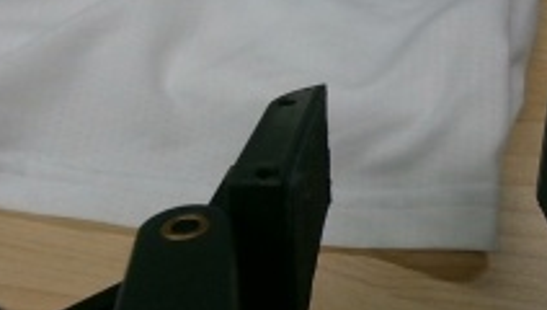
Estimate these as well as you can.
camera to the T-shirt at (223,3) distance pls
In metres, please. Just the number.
0.199
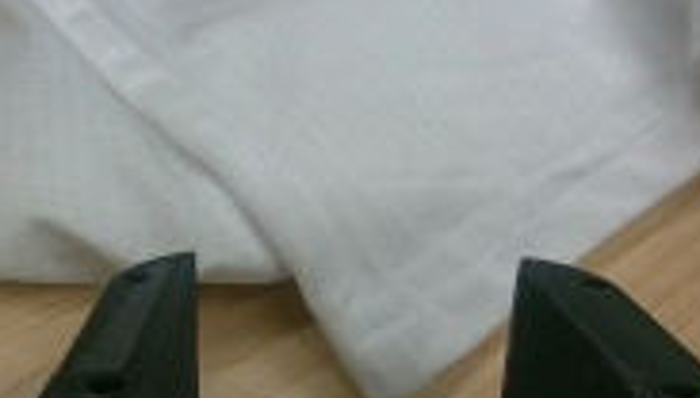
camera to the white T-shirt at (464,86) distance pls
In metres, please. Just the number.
0.160
